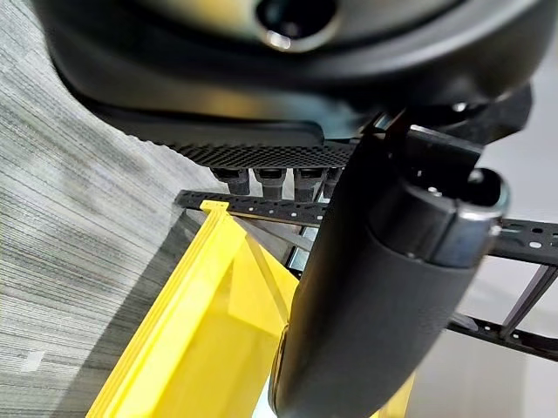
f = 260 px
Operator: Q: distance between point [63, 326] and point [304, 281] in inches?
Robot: 27.9 in.
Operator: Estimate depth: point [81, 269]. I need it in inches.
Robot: 22.2 in.
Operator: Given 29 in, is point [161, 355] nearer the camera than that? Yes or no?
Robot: Yes.
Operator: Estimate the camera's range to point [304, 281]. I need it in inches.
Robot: 3.3 in.
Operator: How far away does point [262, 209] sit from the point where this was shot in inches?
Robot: 20.3 in.
